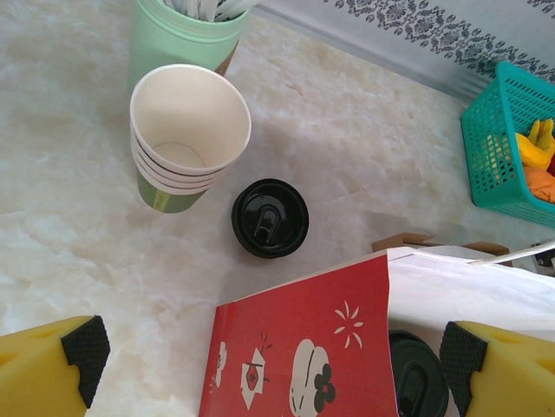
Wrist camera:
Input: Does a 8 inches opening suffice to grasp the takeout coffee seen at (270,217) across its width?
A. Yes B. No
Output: A
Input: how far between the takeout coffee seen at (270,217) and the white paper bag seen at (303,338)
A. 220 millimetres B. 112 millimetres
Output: A
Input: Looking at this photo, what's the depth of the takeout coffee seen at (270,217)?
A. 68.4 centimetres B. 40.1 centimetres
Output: B
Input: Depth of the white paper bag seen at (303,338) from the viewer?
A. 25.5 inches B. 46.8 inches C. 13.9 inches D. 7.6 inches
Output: D
